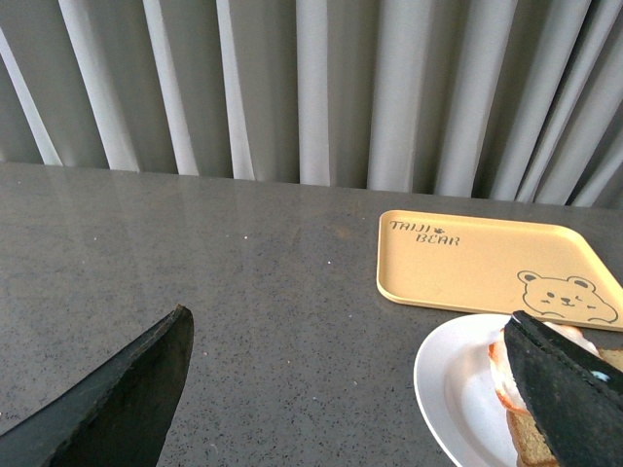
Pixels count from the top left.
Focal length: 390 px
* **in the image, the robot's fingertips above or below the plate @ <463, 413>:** above
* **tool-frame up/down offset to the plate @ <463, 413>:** down by 24 cm
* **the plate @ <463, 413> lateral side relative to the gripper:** right
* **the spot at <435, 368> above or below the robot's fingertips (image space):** below
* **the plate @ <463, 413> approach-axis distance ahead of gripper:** 14 cm
